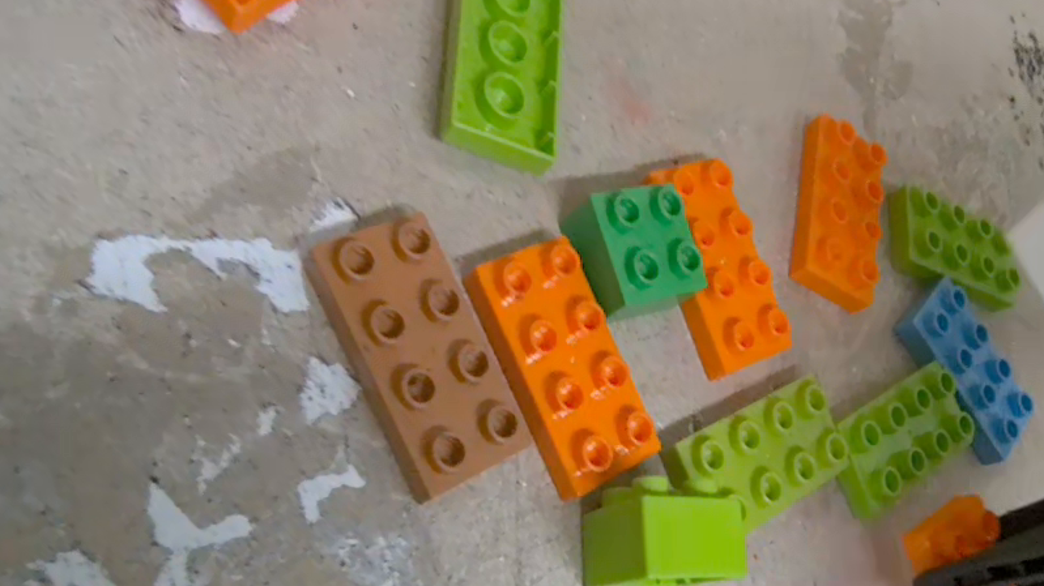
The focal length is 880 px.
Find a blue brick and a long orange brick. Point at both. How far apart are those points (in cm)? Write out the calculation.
Blue brick: pixel (970, 371), depth ≈ 33.7 cm
Long orange brick: pixel (567, 366), depth ≈ 24.0 cm
Gap in the image plane ≈ 14.7 cm
Depth gap = 33.7 − 24.0 = 9.7 cm
Total distance = √(gap in the image plane² + depth gap²) = √(14.7² + 9.7²) = 17.6 cm
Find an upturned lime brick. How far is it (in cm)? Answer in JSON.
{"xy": [503, 46], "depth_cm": 25.6}
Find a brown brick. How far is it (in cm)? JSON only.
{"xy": [427, 354], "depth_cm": 21.9}
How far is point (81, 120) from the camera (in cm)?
19.7
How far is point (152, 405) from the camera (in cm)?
19.2
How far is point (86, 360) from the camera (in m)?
0.19
